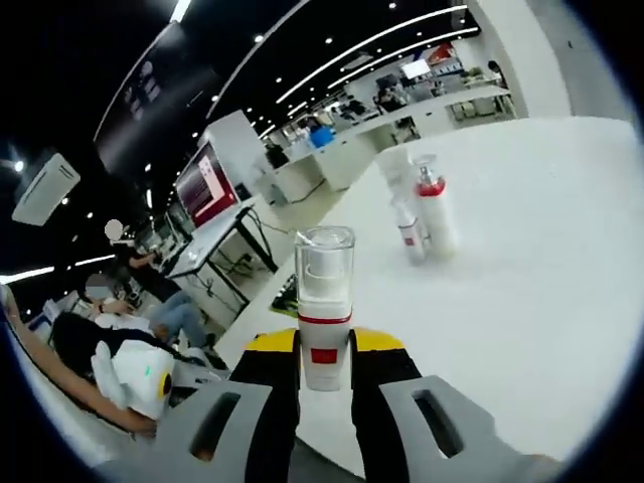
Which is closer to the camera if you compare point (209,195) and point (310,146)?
Point (209,195).
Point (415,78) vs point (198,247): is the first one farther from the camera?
Yes.
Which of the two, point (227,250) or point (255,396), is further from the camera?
Point (227,250).
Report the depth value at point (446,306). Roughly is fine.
246 millimetres.
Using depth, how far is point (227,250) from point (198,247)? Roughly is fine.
1789 millimetres.
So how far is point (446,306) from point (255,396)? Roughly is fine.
275 millimetres.
